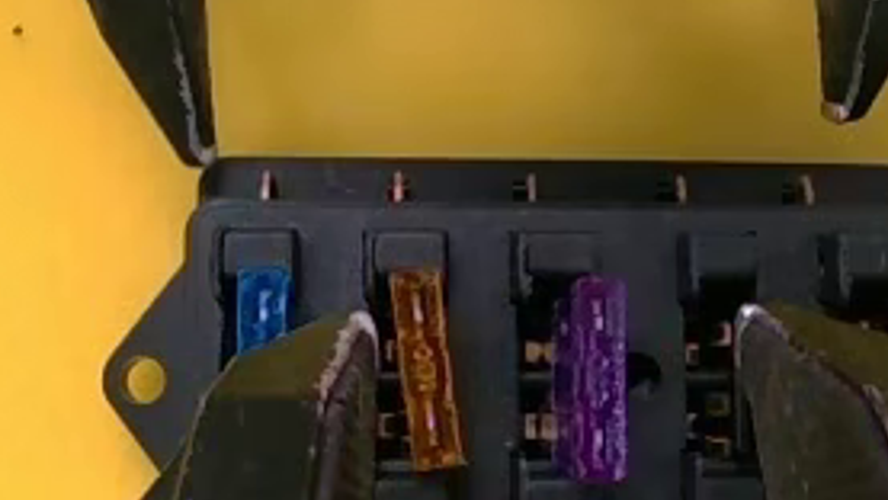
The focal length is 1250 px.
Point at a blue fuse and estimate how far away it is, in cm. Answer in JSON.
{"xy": [261, 286], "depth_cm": 13.1}
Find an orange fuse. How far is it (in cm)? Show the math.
Location: (418, 286)
Endpoints: (413, 271), (439, 468)
Size in pixels = sqrt((439 - 413)^2 + (468 - 271)^2) = 199 px
Actual size: about 2.0 cm
Depth = focal length * actual size / size in pixels = 1250 * 2.0 / 199 = 12.6 cm
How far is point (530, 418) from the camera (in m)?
0.130
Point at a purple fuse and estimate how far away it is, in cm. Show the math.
Location: (594, 309)
Endpoints: (589, 277), (589, 482)
Size in pixels = 482 - 277 = 205 px
Actual size: about 2.1 cm
Depth = focal length * actual size / size in pixels = 1250 * 2.1 / 205 = 12.8 cm
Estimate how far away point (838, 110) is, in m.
0.144
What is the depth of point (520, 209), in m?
0.134
